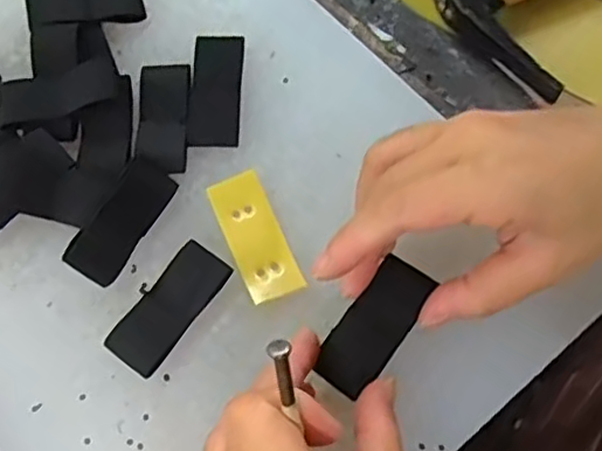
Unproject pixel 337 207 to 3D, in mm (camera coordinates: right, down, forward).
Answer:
(17, -9, 324)

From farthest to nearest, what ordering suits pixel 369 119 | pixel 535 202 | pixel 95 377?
pixel 369 119 > pixel 95 377 > pixel 535 202

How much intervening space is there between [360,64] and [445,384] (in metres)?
0.16

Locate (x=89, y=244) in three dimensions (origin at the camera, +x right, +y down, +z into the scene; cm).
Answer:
(-9.6, 0.9, 30.1)

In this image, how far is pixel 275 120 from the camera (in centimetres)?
34.0

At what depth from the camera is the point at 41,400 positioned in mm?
288

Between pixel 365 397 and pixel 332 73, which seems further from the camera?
pixel 332 73

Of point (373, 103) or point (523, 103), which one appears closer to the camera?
point (373, 103)

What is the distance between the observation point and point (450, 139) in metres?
0.26

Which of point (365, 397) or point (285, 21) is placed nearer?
point (365, 397)

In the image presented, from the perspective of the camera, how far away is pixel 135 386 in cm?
29.1

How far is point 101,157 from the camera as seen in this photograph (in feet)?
1.05

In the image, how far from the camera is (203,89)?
1.116 feet

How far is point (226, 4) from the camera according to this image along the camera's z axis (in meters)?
0.37

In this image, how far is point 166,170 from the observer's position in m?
0.32

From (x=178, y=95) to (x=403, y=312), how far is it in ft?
0.50

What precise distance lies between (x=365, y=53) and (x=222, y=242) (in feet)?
0.41

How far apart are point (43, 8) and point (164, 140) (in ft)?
0.33

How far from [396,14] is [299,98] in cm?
8.9

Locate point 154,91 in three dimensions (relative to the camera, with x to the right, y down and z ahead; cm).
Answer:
(-7.3, -6.7, 33.7)

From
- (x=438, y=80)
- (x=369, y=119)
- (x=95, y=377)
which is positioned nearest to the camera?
(x=95, y=377)

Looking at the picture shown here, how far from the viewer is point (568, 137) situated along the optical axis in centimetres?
25.8

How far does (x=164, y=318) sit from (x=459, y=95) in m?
0.20
